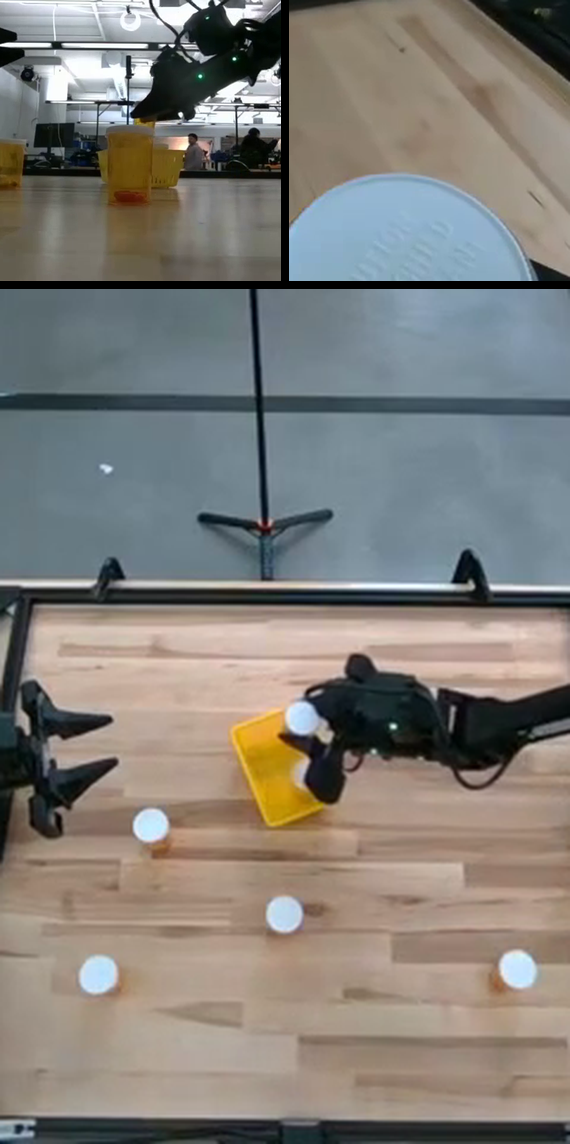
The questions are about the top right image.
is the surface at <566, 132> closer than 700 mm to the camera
Yes
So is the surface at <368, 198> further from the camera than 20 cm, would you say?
No
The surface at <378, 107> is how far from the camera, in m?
Roughly 0.358 m
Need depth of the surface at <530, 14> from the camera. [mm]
Roughly 476 mm
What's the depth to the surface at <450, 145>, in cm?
Roughly 33.1 cm
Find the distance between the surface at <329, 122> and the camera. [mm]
Roughly 336 mm
